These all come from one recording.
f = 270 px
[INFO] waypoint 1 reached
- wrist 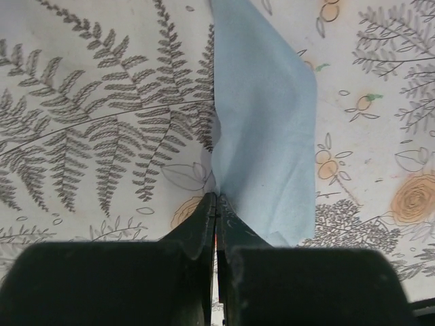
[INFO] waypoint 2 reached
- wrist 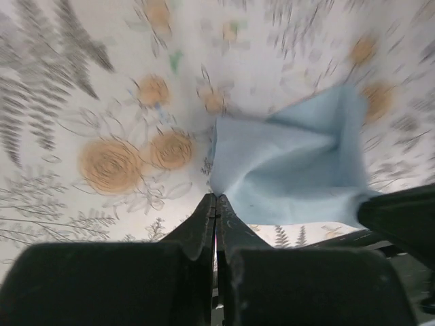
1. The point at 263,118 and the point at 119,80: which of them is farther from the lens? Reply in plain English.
My answer is the point at 263,118.
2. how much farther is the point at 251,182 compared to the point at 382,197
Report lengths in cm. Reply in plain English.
3.2 cm behind.
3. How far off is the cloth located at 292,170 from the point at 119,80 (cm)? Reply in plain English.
About 12.5 cm, straight-line.
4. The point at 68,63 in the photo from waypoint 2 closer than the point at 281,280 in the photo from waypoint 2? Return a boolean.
False
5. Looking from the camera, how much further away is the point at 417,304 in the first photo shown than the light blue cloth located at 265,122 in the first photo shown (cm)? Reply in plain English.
9.5 cm behind.
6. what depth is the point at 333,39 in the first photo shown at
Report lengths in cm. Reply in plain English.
That's 12.9 cm.
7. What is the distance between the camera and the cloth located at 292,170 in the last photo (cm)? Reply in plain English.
About 18.2 cm.
